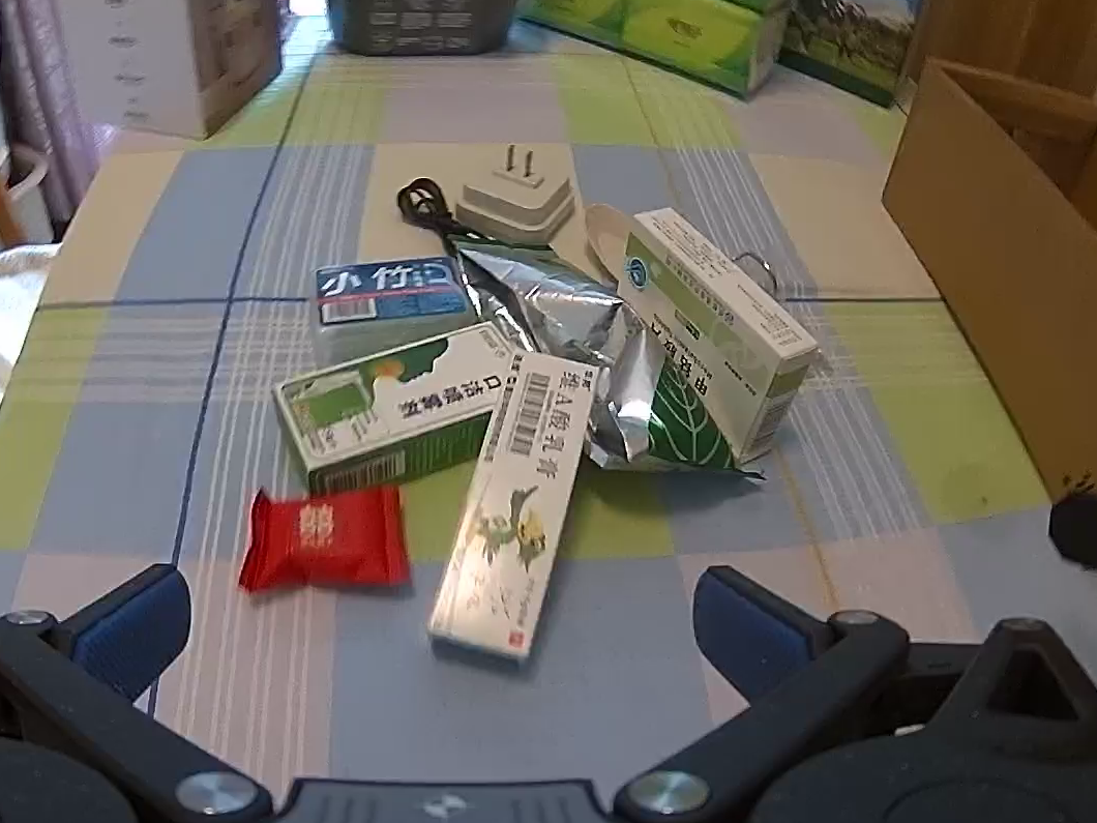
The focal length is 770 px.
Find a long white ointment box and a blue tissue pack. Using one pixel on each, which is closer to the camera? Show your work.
Long white ointment box: pixel (513, 519), depth ≈ 29.3 cm
Blue tissue pack: pixel (389, 291), depth ≈ 40.3 cm
Depths: 29.3 < 40.3
Answer: long white ointment box
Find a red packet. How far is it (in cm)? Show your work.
Location: (322, 536)
Edges: (247, 542), (403, 537)
Span in the image = √((403 − 247)² + (542 − 537)²) = 156 px
Actual span ≈ 6.5 cm
Depth = focal length × actual span ÷ span in the image = 770 × 6.5 ÷ 156 = 32.1 cm
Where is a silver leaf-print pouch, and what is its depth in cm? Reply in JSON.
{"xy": [641, 389], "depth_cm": 33.6}
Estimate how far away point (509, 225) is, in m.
0.467
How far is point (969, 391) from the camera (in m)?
0.395
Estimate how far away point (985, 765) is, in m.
0.053
